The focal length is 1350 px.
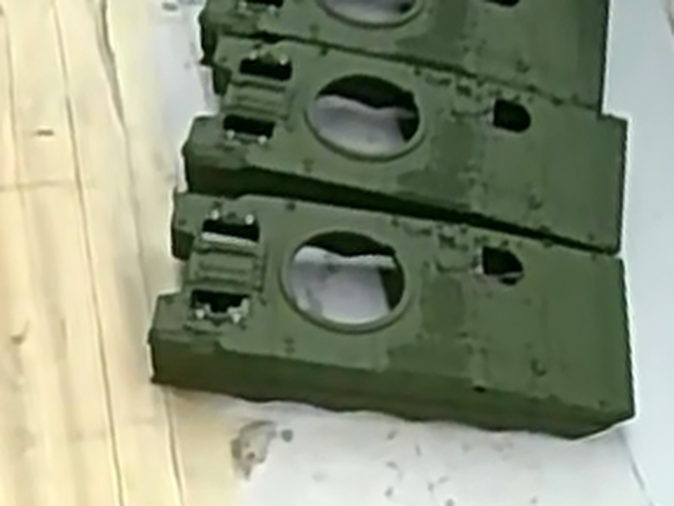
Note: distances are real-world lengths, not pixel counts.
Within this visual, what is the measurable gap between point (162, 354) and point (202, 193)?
45 mm

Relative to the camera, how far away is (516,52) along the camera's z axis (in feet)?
1.174

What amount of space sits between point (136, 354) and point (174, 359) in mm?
12

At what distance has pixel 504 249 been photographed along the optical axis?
0.315 metres

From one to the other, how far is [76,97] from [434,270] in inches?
4.33

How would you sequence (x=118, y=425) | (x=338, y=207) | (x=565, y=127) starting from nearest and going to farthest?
(x=118, y=425) → (x=338, y=207) → (x=565, y=127)

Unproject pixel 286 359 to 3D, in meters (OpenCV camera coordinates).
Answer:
(-0.011, 0.023, 0.285)

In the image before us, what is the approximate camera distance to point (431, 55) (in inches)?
13.86

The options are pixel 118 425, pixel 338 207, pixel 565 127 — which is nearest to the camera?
pixel 118 425

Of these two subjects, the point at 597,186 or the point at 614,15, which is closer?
the point at 597,186

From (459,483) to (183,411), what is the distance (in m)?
0.062

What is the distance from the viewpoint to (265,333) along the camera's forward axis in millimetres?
286

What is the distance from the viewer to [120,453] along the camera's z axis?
0.279 metres

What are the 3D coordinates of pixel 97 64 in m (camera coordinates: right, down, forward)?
(-0.064, -0.050, 0.364)

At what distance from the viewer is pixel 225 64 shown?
13.47 inches

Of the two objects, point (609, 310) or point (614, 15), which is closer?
point (609, 310)

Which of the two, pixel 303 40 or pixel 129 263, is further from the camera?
pixel 303 40

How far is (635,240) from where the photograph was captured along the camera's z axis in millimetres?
326

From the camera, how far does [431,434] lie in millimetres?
297

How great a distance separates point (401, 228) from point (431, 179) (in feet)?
0.063

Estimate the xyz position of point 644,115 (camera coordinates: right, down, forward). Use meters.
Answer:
(0.079, -0.035, 0.357)

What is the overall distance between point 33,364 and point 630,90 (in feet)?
0.560

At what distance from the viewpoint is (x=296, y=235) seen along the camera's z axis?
0.308 metres
